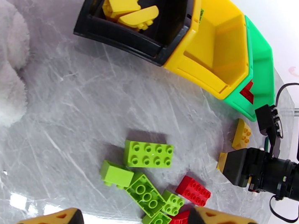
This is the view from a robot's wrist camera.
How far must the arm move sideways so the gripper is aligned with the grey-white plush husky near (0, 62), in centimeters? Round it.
About 12 centimeters left, I think.
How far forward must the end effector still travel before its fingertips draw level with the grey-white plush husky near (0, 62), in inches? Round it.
Roughly 2 inches ahead of the tips.
